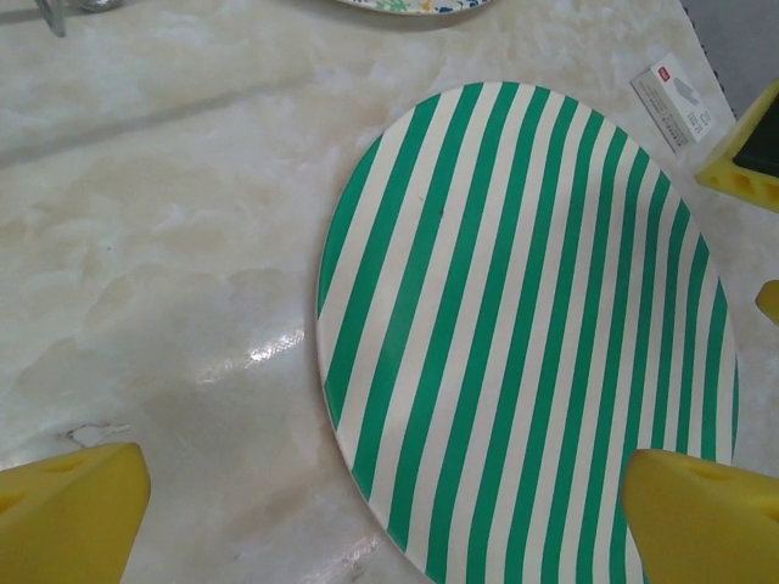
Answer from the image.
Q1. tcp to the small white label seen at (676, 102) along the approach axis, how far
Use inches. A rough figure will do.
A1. 10 in

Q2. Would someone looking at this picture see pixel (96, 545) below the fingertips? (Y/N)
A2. Y

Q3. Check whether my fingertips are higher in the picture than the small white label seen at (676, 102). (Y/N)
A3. N

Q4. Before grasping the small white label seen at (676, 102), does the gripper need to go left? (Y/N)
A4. N

